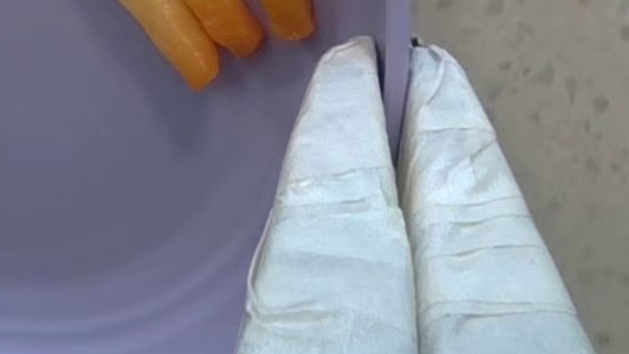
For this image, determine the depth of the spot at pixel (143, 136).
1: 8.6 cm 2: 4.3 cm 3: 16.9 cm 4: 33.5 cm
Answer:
3
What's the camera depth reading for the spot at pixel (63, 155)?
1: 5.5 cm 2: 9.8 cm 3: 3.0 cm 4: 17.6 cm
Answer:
4
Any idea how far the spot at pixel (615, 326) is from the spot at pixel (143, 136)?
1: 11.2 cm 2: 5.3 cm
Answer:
1
